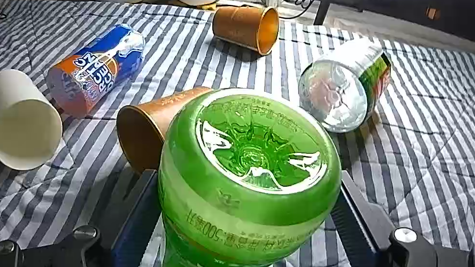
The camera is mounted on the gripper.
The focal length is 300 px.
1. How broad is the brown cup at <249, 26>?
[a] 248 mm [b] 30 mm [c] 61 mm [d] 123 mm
c
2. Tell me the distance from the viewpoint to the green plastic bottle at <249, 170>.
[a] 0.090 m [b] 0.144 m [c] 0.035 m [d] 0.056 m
a
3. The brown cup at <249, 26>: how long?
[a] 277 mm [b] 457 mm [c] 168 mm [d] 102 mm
d
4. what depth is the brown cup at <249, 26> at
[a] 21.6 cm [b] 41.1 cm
b
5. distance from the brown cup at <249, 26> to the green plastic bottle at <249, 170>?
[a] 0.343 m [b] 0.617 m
a
